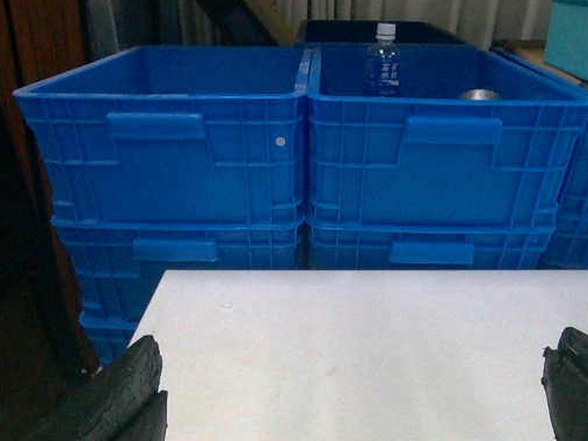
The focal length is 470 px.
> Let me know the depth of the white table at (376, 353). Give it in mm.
Approximately 448 mm.
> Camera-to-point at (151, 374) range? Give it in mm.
Approximately 94 mm.
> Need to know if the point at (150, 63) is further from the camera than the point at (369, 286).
Yes.
